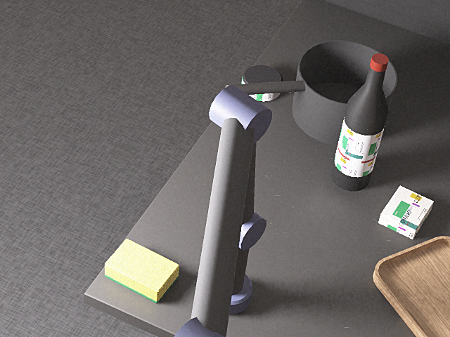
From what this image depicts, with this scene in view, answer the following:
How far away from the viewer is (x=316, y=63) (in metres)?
2.208

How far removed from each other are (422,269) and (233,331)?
37.9 centimetres

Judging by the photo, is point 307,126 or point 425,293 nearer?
point 425,293

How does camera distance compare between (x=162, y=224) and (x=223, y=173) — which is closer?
(x=223, y=173)

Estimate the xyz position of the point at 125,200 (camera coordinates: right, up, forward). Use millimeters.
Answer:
(-280, -90, 2979)

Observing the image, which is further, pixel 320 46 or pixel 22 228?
pixel 22 228

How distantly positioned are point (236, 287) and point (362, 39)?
825 mm

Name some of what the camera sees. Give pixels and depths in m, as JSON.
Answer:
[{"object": "pot", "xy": [330, 80], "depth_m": 2.258}, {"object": "box", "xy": [406, 212], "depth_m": 1.982}]

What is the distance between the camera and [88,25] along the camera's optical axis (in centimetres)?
351.1

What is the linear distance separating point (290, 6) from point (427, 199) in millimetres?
1791

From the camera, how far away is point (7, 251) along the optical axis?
2.812 meters

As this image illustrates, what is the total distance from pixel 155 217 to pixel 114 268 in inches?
6.68

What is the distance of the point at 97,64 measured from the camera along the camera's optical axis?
337.5 centimetres

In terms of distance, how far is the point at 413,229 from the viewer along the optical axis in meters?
1.956

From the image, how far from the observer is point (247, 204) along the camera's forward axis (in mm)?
1631

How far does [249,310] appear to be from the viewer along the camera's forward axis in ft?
5.985

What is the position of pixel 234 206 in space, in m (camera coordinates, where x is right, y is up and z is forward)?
(0.013, -0.050, 1.397)

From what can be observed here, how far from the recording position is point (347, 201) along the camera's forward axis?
6.648ft
